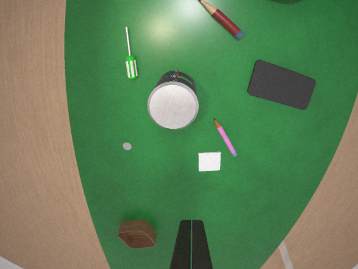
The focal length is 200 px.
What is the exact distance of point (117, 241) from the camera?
63.3 centimetres

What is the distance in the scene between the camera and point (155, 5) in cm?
30.8

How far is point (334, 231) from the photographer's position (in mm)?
1781

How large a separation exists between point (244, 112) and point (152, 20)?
0.837 ft

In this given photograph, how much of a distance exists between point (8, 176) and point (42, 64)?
1.331 m

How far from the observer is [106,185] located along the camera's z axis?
502 mm

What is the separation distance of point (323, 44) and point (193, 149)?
37.0cm

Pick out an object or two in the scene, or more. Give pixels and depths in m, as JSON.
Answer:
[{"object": "pen", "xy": [225, 138], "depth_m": 0.413}, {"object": "marker", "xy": [223, 20], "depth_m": 0.301}, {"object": "tray", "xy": [137, 236], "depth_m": 0.602}, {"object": "phone", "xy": [280, 85], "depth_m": 0.357}, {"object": "tile", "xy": [209, 161], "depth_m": 0.450}, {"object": "can", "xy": [174, 100], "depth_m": 0.277}]

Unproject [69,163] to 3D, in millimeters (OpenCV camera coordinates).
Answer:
(-838, 223, 1374)

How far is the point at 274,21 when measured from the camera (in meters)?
0.307

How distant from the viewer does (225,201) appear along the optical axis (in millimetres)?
512

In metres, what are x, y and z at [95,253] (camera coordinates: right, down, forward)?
(-1.023, 1.451, 2.015)

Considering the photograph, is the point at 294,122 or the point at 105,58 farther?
the point at 294,122

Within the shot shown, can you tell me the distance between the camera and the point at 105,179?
493 mm

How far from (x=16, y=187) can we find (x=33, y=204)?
10.16 inches

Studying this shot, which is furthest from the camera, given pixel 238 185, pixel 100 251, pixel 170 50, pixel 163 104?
pixel 100 251

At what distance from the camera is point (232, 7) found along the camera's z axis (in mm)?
303

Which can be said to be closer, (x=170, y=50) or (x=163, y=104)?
(x=163, y=104)
